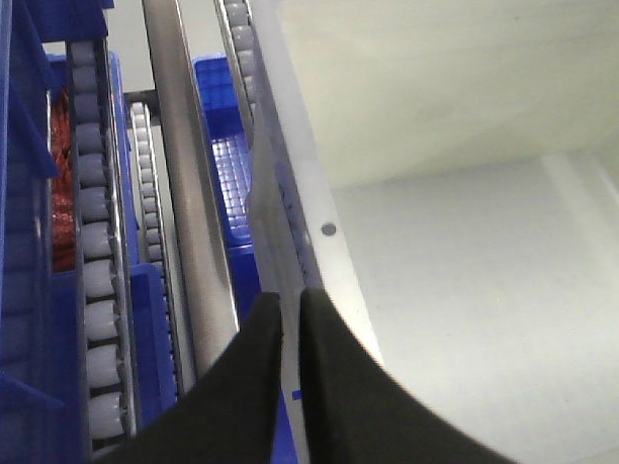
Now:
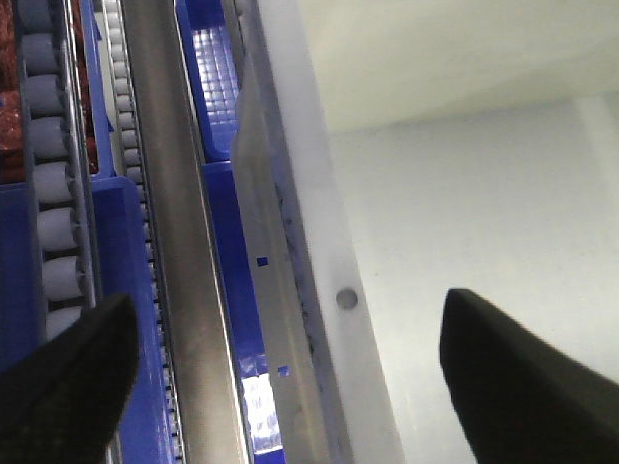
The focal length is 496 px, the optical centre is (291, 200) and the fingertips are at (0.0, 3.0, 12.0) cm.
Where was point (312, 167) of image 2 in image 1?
[301, 148]
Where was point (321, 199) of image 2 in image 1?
[308, 167]
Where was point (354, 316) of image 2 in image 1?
[333, 239]
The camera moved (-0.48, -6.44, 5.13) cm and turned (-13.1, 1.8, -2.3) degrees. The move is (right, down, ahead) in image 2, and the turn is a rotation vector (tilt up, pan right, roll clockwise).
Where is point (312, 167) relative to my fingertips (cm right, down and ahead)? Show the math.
Match in image 1: (301, 148)
Lens distortion: small
Corrected for the turn = (301, 148) rotated by (13.1, -1.8, 2.3) degrees = (290, 29)
Parallax in y = 29 - 167 = -138 px
Pixels from centre = 29 - 200 = -171 px
Depth = (focal length * move down - pixels from centre * move ahead) / parallax = (496 * (-6.44) - (-171) * 5.13) / (-138) = (-3194.24 - (-877.23)) / (-138) = -2317.01 / (-138) = 16.8 cm
Right of the camera = (x - centre x) * depth / focal length = (312 - 291) * 16.8 / 496 = 0.7 cm
Down from the camera = (y - centre y) * depth / focal length = (167 - 200) * 16.8 / 496 = -1.1 cm
From the fingertips = (right, down, depth) - fingertips = (0.7, -1.1, 16.8) - (0.0, 3.0, 12.0) = (0.7, -4.1, 4.8) cm
Between the fingers? no
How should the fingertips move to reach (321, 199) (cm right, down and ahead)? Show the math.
Match in image 1: (308, 167)
Lens distortion: small
Corrected for the turn = (308, 167) rotated by (13.1, -1.8, 2.3) degrees = (296, 50)
Parallax in y = 50 - 199 = -149 px
Pixels from centre = 50 - 200 = -150 px
Depth = (focal length * move down - pixels from centre * move ahead) / parallax = (496 * (-6.44) - (-150) * 5.13) / (-149) = (-3194.24 - (-769.5)) / (-149) = -2424.74 / (-149) = 16.3 cm
Right of the camera = (x - centre x) * depth / focal length = (321 - 291) * 16.3 / 496 = 1.0 cm
Down from the camera = (y - centre y) * depth / focal length = (199 - 200) * 16.3 / 496 = 0.0 cm
From the fingertips = (right, down, depth) - fingertips = (1.0, 0.0, 16.3) - (0.0, 3.0, 12.0) = (1.0, -3.0, 4.3) cm
Between the fingers? no
